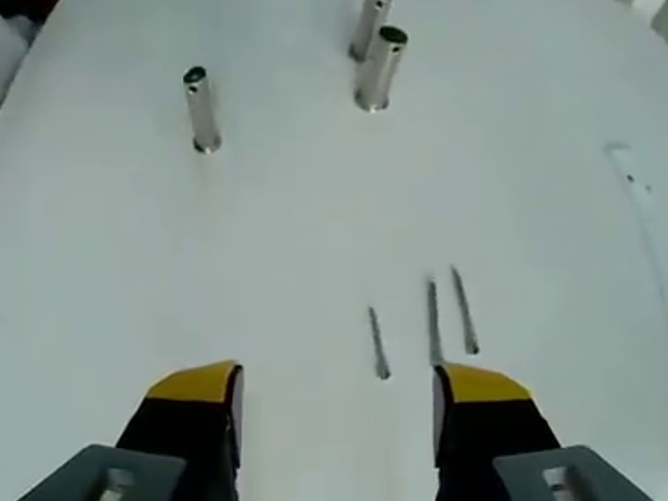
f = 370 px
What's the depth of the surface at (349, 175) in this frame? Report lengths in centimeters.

The camera is 23.3 centimeters from the surface at (349, 175).

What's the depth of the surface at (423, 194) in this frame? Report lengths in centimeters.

The camera is 23.7 centimeters from the surface at (423, 194).

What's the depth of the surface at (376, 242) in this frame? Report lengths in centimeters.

The camera is 21.9 centimeters from the surface at (376, 242).

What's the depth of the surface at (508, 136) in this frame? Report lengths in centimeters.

The camera is 27.2 centimeters from the surface at (508, 136).

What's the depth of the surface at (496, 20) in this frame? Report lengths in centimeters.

The camera is 34.8 centimeters from the surface at (496, 20).

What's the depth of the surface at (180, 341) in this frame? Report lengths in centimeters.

The camera is 18.0 centimeters from the surface at (180, 341).

